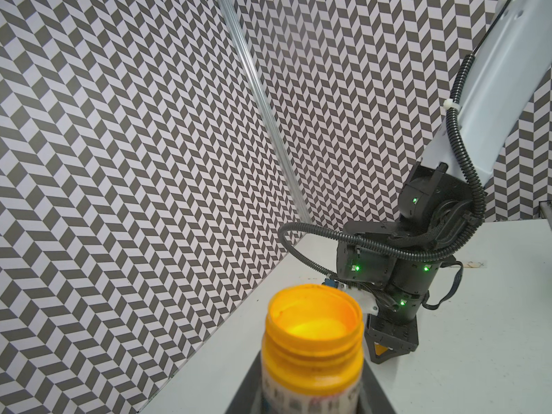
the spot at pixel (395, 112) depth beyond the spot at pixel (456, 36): 5.0 inches
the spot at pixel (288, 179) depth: 35.1 inches
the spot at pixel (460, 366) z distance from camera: 11.5 inches
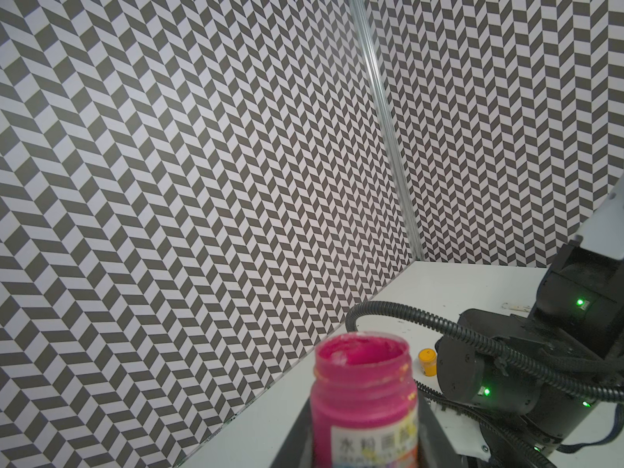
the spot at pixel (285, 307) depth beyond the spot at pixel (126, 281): 5.8 inches
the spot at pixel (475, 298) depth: 22.2 inches
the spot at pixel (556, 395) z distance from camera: 6.6 inches
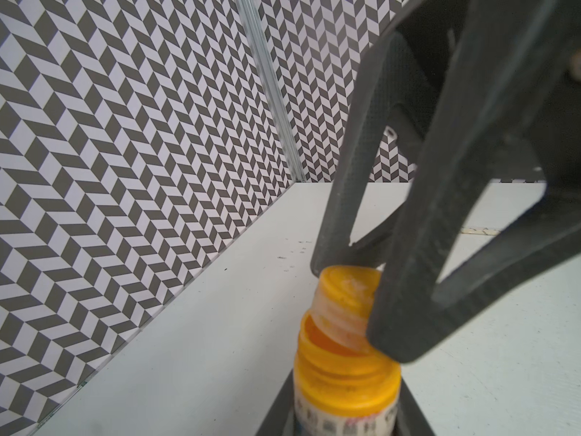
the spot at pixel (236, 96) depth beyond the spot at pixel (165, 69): 4.9 inches
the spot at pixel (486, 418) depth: 7.5 inches
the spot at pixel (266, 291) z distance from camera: 16.9 inches
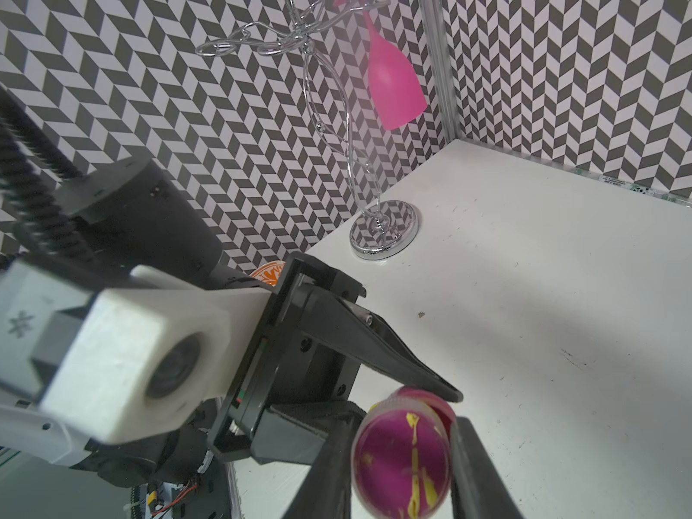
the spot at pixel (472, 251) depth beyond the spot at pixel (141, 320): 15.4 inches
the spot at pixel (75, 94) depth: 18.6 inches
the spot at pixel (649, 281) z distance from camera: 12.8 inches
